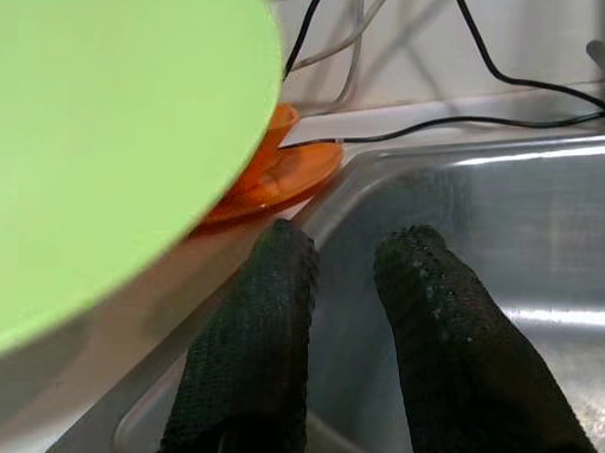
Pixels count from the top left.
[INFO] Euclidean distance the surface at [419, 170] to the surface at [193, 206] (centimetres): 33.2
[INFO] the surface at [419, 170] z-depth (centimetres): 42.9
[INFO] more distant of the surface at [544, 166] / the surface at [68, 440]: surface at [544, 166]
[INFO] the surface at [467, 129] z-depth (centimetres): 50.3
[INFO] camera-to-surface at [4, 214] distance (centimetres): 12.2
